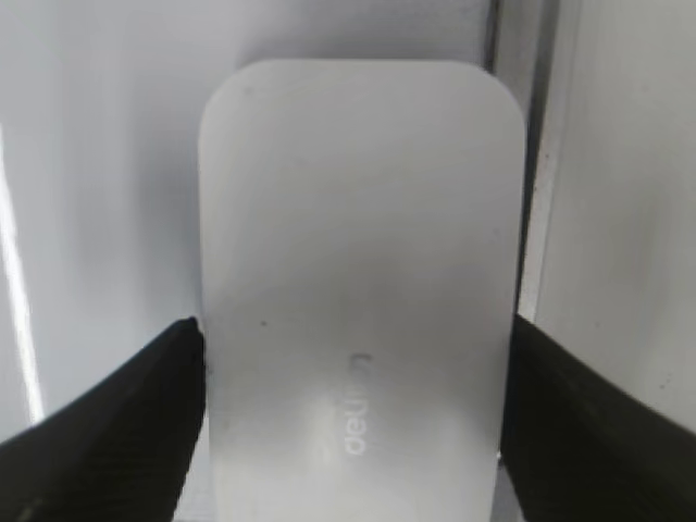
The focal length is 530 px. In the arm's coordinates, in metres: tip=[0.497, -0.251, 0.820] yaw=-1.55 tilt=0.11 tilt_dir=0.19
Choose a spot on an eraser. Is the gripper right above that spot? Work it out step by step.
Eraser: pixel (353, 295)
Spot straight below the gripper: (345, 352)
Error right in the picture ≈ 0.001 m
Error up in the picture ≈ 0.020 m
Picture right, in the arm's axes = (cos(yaw), sin(yaw)) = (cos(-1.55), sin(-1.55)) = (0.021, -1.000)
Picture up, in the arm's axes = (-sin(yaw), cos(yaw)) = (1.000, 0.021)
Move = error right × picture right + error up × picture up = 0.001 × (0.021, -1.000) + 0.020 × (1.000, 0.021) = (0.020, -0.001) m
New position = tip + move = (0.497, -0.251) + (0.020, -0.001) = (0.517, -0.252) m
Distance to move = √(0.020² + (-0.001)²) = 0.02002 m
Lined up (within 0.02 m)? 0.02002 ≥ 0.02, so no
